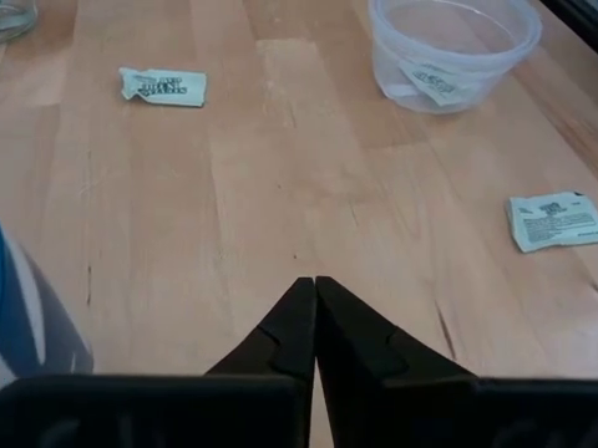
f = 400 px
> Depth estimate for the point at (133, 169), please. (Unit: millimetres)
232
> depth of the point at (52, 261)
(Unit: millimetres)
193
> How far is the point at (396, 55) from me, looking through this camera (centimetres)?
25.2
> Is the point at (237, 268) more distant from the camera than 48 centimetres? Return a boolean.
false
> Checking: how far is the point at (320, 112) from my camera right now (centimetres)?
27.5
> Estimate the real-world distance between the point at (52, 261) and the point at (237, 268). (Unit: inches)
3.6
